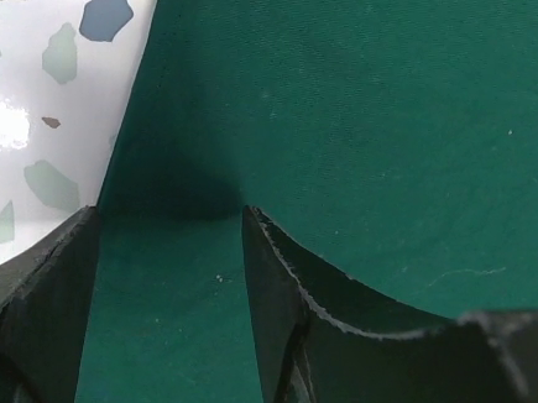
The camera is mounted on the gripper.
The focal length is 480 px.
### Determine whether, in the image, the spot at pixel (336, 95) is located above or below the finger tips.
above

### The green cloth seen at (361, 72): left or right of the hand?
right

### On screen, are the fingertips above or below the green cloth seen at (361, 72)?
below

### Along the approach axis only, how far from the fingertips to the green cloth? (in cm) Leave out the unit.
3.2

